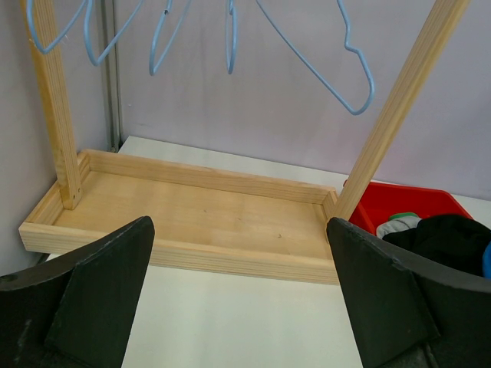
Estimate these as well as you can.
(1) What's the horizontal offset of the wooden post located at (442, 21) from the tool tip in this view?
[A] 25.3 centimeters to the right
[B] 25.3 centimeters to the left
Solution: A
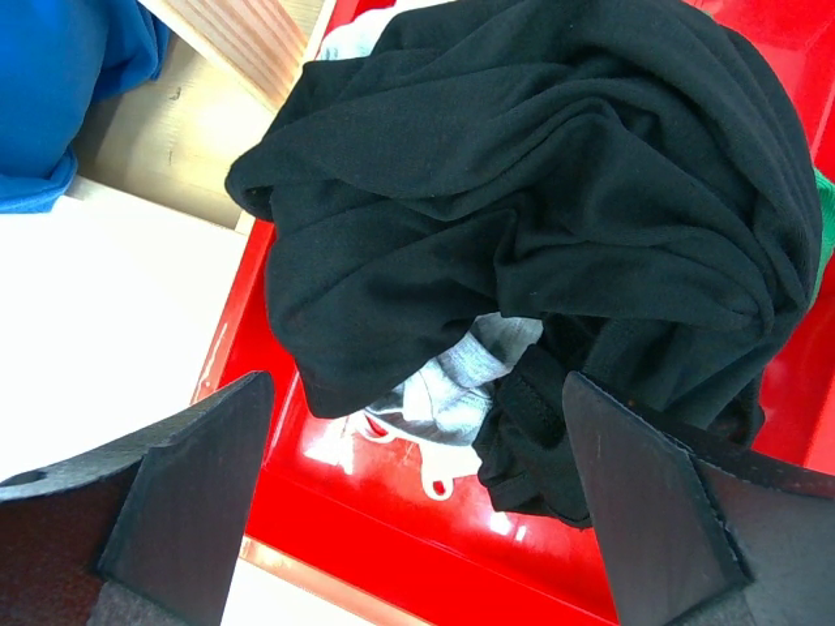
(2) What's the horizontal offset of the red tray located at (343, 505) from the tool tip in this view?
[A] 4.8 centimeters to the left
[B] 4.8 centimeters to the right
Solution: A
